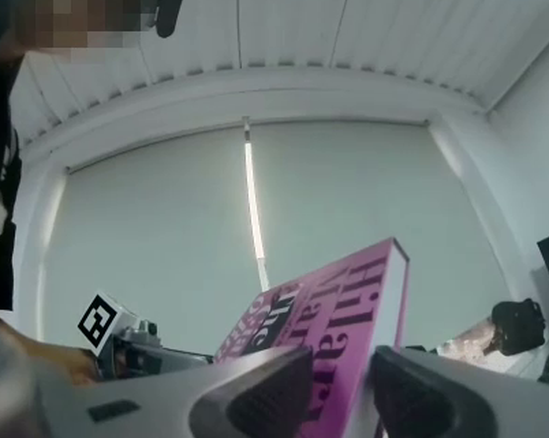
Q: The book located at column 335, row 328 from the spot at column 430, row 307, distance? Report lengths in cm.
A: It comes to 135 centimetres.
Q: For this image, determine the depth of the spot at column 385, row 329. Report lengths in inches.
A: The camera is 4 inches from the spot at column 385, row 329.
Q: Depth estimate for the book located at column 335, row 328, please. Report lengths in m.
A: About 0.11 metres.
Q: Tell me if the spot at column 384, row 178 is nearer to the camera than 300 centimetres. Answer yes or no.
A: yes
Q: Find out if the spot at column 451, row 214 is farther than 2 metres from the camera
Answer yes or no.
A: no
